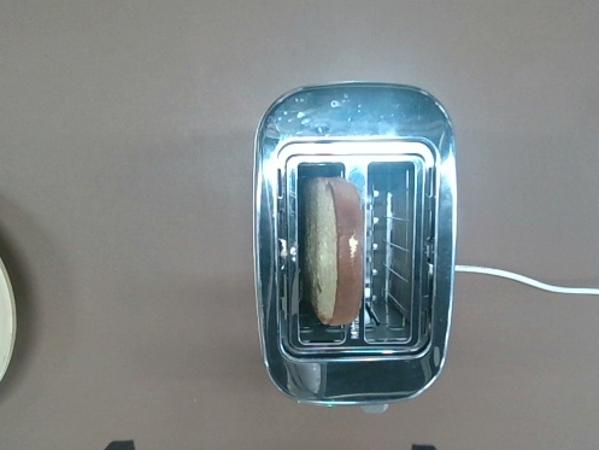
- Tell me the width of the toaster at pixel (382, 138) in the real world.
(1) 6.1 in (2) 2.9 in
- 1
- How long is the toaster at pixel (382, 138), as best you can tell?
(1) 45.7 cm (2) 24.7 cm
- 2
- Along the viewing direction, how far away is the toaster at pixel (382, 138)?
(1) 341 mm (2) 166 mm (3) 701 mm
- 1
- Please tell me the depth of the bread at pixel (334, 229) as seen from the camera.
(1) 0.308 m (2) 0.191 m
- 1
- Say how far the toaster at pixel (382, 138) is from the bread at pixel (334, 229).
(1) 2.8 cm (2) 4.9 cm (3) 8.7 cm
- 3
